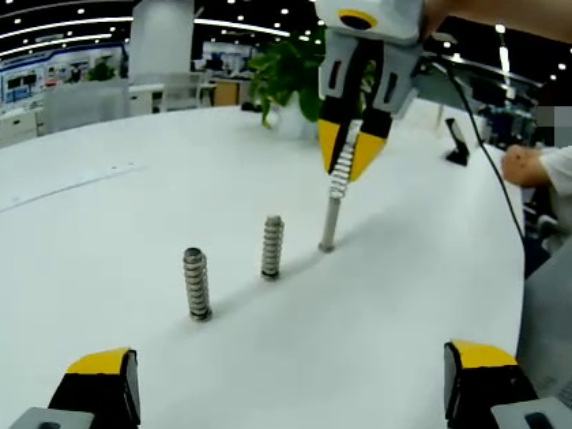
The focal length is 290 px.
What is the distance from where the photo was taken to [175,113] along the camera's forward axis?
101.6cm

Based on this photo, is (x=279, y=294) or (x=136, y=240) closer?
(x=279, y=294)

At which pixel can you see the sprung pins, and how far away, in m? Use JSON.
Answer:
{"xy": [196, 283], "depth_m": 0.185}

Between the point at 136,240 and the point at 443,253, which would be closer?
the point at 136,240

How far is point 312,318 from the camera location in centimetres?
21.5

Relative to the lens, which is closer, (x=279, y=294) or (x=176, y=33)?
(x=279, y=294)

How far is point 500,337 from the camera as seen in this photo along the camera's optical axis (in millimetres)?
191

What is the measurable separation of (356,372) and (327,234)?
0.149 metres

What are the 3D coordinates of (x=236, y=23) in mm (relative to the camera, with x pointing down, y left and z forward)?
(-4163, 1086, 5256)

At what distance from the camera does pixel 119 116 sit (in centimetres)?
117.0

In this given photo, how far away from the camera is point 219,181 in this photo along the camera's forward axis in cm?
43.8

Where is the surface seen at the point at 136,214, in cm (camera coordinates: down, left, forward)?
(0.0, 18.6, 32.7)

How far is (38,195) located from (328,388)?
48.7cm

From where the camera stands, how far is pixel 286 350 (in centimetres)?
18.5

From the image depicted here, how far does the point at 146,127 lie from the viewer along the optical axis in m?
0.771

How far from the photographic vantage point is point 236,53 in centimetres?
551.6

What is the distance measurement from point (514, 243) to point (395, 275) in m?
0.263

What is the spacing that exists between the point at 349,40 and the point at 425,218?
28.2 centimetres
